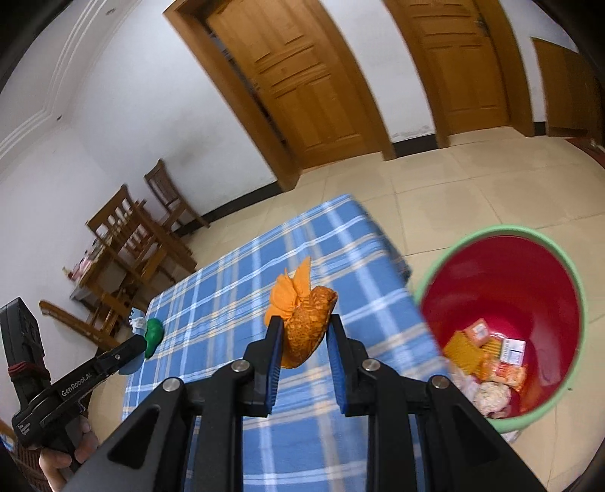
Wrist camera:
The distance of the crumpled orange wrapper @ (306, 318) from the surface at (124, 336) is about 254cm.
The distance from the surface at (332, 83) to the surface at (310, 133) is 52cm.
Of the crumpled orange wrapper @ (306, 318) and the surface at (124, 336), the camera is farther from the surface at (124, 336).
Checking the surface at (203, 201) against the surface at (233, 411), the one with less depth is the surface at (233, 411).
